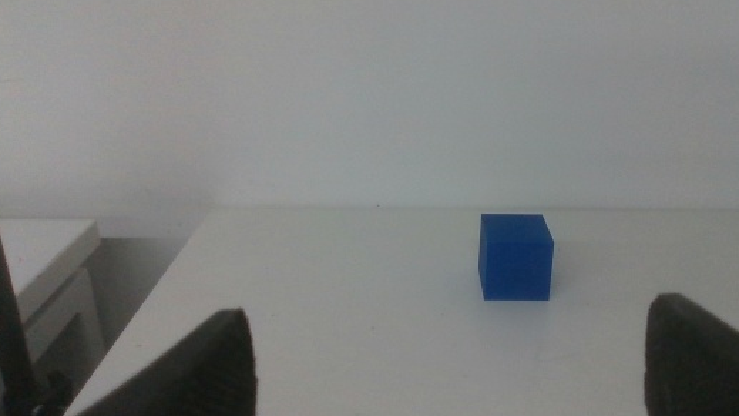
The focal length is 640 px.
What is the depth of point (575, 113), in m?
0.62
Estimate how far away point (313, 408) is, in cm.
39.4
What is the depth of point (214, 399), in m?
0.10
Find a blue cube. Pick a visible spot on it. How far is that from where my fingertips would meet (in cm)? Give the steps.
Where the fingertips would meet: pixel (461, 341), depth ≈ 11.9 cm
Blue cube: pixel (514, 238), depth ≈ 48.8 cm
Forward = object depth - fingertip depth = 48.8 - 11.9 = 36.9 cm
Right of the fingertips ≈ 5.2 cm
Down from the fingertips ≈ 1.1 cm
Distance = sqrt(forward^2 + right^2 + down^2) = sqrt(36.9^2 + 5.2^2 + 1.1^2) = 37.3 cm
